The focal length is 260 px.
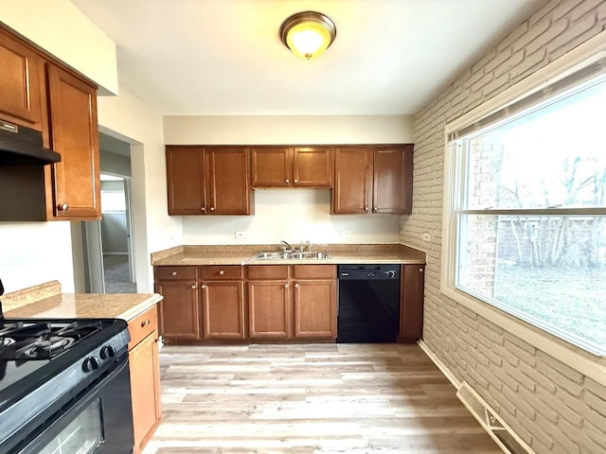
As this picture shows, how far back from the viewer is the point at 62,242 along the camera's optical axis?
5.70 feet

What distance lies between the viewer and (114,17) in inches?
58.4

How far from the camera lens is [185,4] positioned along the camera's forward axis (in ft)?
4.55

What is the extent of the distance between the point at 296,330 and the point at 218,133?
2.43 m

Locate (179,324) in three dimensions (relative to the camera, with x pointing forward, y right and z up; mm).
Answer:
(2783, -1347, -1068)

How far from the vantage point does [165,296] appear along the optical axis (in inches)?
109

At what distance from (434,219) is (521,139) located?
1025mm

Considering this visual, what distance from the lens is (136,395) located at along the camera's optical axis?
1.48 m

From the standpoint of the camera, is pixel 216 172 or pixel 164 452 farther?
pixel 216 172

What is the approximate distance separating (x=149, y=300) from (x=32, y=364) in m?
0.67

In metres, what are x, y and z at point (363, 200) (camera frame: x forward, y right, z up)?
(3.08, 0.72, 0.31)

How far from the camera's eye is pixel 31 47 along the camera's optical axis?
1251 millimetres

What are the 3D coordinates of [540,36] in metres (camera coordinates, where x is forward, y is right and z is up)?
(1.41, 1.31, 1.05)

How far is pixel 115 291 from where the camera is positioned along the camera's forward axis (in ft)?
15.0

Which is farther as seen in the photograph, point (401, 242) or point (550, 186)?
point (401, 242)

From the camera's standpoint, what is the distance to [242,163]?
301 cm

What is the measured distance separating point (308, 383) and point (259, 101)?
2.72m

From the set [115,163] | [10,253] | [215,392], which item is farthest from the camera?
[115,163]

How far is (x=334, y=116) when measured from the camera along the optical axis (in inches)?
118

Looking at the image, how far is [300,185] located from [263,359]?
1.92 meters

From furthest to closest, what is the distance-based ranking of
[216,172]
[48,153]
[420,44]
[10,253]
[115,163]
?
1. [115,163]
2. [216,172]
3. [420,44]
4. [10,253]
5. [48,153]

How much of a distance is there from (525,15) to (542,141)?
2.37 ft

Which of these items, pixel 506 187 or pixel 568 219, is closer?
pixel 568 219
